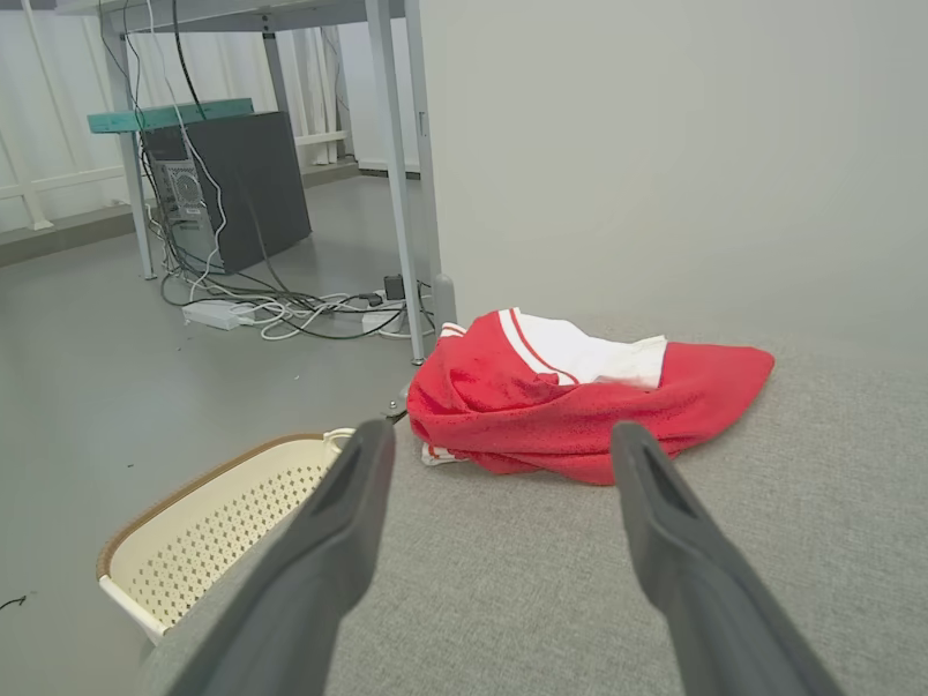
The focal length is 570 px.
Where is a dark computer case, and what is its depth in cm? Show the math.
Location: (246, 146)
Edges: (160, 207), (300, 179)
Span in the image = √((300 - 160)² + (207 - 179)²) = 143 px
Real span ≈ 47.2 cm
Distance = focal length × real span / span in the image = 570 × 47.2 / 143 = 188.1 cm
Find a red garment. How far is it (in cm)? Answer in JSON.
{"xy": [523, 390], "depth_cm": 29.1}
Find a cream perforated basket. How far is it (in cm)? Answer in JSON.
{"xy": [184, 540], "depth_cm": 68.1}
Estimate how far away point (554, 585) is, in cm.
24.8
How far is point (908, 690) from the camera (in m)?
0.195
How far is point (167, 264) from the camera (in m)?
1.894
